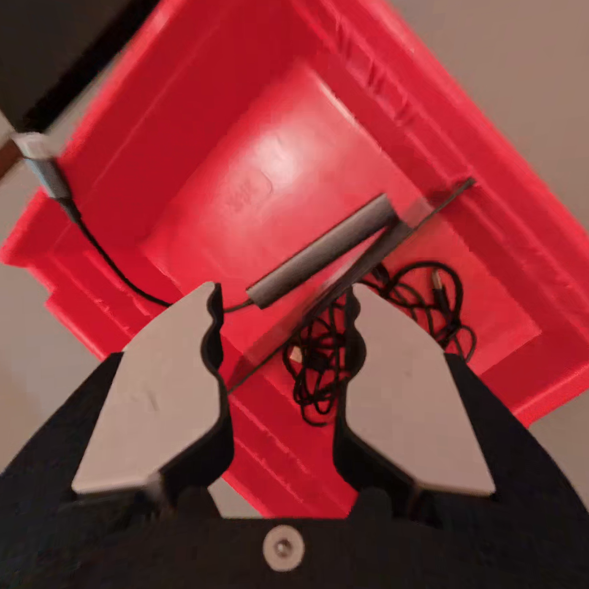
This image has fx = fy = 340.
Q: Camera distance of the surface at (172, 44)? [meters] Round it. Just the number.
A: 0.16
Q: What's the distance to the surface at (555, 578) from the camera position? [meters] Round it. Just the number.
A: 0.05
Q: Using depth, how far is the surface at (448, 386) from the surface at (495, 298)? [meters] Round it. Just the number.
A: 0.20
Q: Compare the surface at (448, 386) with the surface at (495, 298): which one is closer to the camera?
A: surface at (448, 386)
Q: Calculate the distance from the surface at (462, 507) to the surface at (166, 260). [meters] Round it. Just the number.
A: 0.26
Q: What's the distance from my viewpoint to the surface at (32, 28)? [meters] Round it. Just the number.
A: 0.26
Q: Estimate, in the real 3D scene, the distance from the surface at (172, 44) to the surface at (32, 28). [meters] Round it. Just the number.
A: 0.18
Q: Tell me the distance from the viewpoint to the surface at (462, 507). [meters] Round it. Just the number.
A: 0.06
